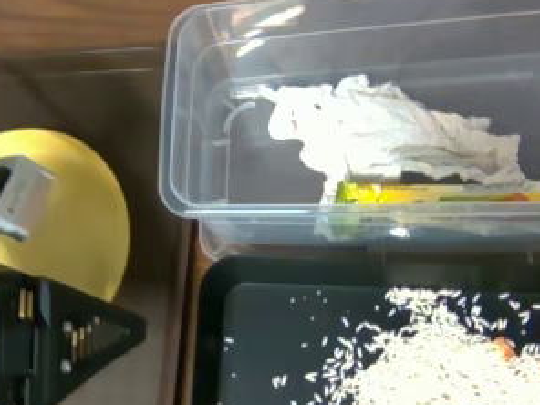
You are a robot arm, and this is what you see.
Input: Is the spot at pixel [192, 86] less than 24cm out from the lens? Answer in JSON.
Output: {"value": false}
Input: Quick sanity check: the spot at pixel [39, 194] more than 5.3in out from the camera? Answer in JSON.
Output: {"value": true}
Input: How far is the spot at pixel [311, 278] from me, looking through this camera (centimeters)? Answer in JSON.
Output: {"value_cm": 39.9}
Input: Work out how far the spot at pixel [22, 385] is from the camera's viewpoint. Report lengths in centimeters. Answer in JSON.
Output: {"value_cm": 26.8}
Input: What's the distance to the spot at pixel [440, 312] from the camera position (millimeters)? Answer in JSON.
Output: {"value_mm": 387}
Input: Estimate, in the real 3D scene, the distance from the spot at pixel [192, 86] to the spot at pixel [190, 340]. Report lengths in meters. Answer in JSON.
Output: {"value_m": 0.165}
